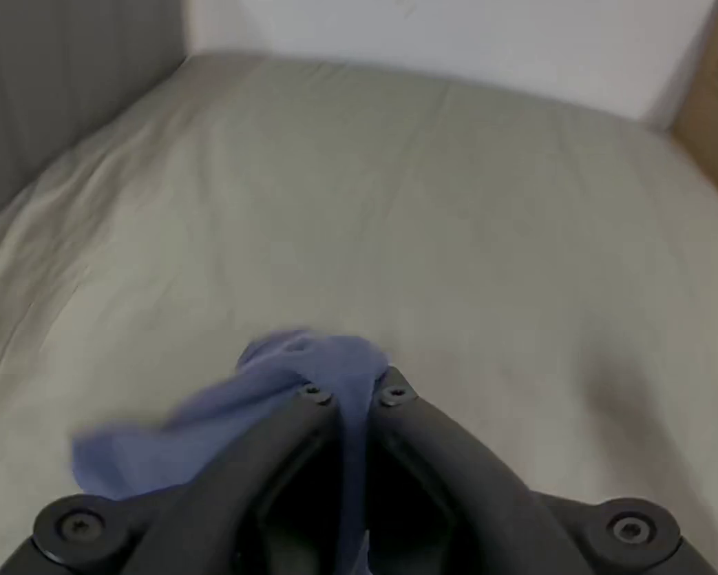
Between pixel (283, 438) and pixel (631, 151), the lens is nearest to pixel (283, 438).
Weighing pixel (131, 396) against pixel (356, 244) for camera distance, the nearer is pixel (131, 396).
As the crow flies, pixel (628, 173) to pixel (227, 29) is 1.065 m.
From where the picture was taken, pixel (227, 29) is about 0.855 m away.
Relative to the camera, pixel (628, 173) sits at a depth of 0.668 m.
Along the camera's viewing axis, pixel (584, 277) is 0.468 m out.
